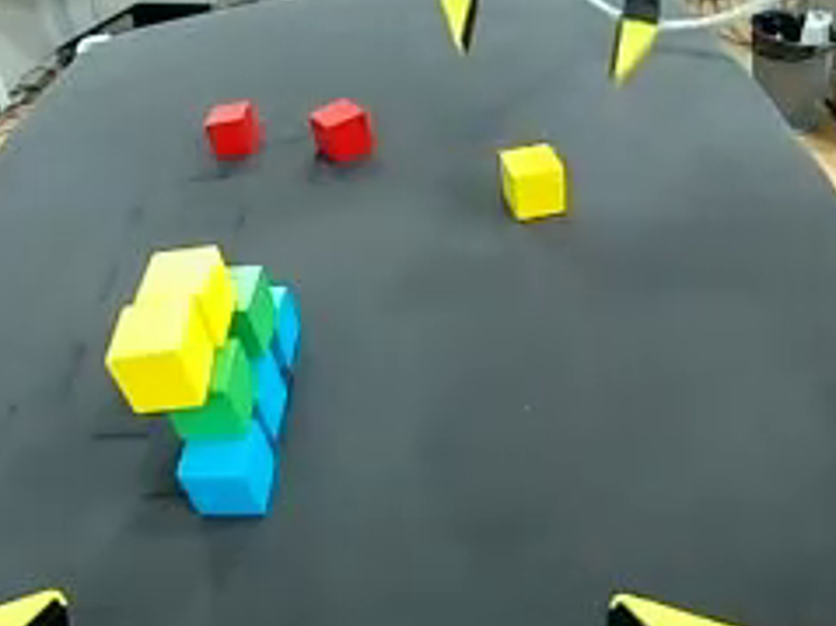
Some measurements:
1. For my lab report, what is the width of the yellow cube near (155, 354) (cm)? Roughly is fine.
~4 centimetres.
2. Is the red cube near (236, 131) nearer to the camera than the green cube near (225, 410), or the other way round?
The green cube.
3. What depth does the camera see the yellow cube near (155, 354) at (cm)? Roughly is fine.
~26 centimetres.
